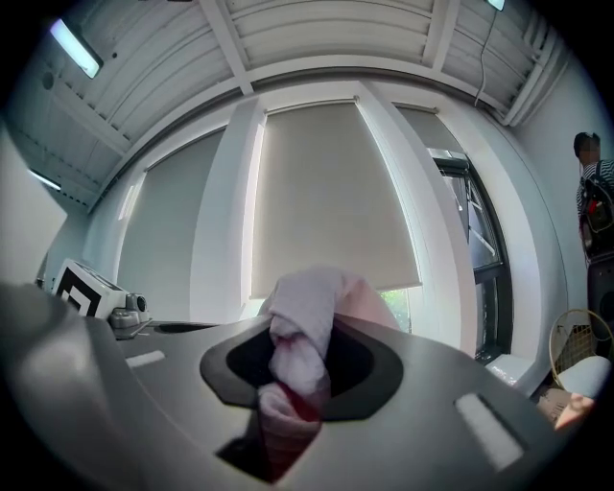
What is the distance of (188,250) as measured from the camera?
2.468 feet

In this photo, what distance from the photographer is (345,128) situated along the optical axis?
81.5cm

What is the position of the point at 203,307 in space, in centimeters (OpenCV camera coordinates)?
(-39.9, 25.7, 47.1)

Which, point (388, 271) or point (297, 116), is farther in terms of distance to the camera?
point (297, 116)

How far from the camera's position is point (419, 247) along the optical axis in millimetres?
534

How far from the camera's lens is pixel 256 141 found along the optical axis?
32.19 inches

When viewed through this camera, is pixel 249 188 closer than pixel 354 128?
Yes

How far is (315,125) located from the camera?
857mm

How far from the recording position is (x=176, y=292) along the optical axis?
694 mm

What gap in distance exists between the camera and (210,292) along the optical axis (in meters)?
0.484

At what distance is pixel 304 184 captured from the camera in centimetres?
72.8

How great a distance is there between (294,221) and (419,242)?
22.84 inches

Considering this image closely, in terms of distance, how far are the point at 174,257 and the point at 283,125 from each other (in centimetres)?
122.1

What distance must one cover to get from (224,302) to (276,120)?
1.290m

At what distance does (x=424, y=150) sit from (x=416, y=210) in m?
0.287

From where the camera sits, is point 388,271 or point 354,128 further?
point 354,128

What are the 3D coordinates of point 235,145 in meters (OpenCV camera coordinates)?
(-0.405, -0.563, 0.697)

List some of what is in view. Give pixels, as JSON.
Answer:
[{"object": "person", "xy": [592, 191]}, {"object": "cloth", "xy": [301, 308]}]
